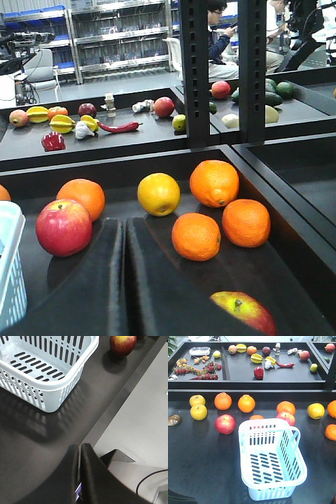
Operator: Robot, is the yellow-green patched apple located at <242, 310> under 70 centimetres from your finger tips?
(A) Yes
(B) No
Robot: A
